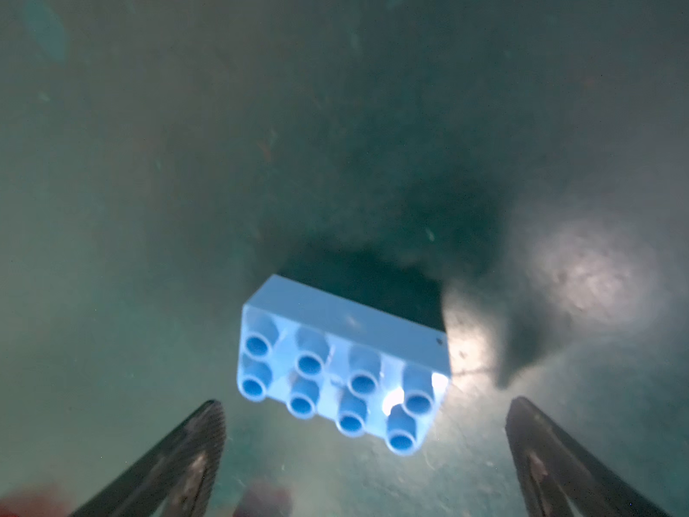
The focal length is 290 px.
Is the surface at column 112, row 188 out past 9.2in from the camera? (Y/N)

N

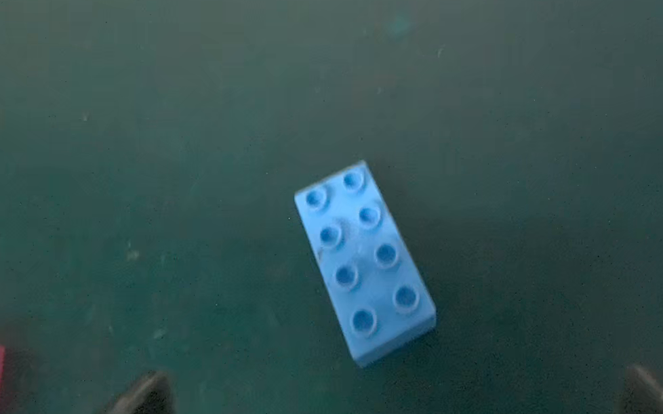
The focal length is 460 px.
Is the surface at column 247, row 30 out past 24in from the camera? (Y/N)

N

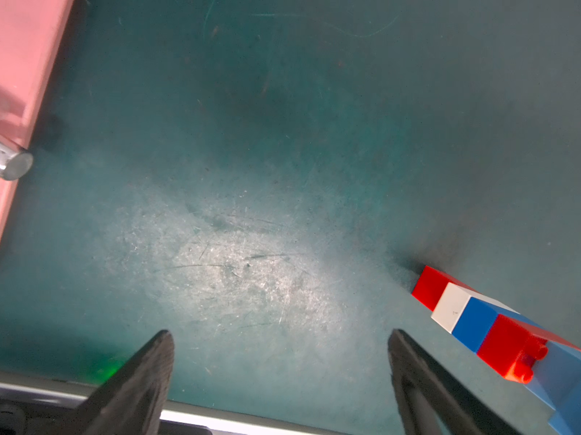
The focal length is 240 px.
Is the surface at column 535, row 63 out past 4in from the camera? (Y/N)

Y

